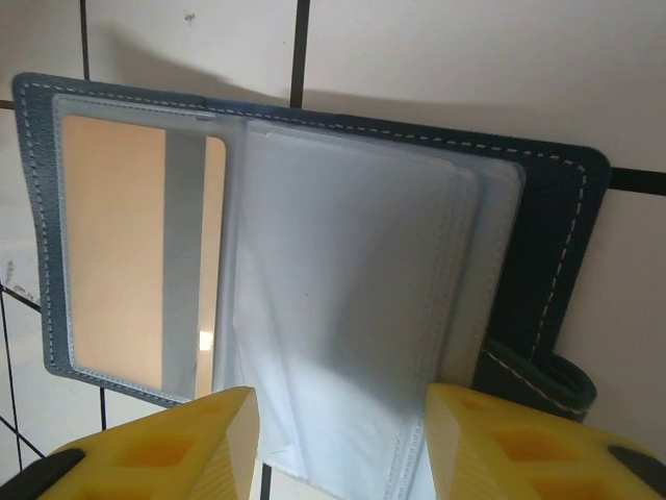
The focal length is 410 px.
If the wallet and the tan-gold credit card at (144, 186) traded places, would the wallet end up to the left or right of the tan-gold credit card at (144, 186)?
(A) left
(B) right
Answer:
(A)
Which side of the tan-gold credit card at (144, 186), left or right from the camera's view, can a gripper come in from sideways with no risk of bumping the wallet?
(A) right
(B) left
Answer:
(B)
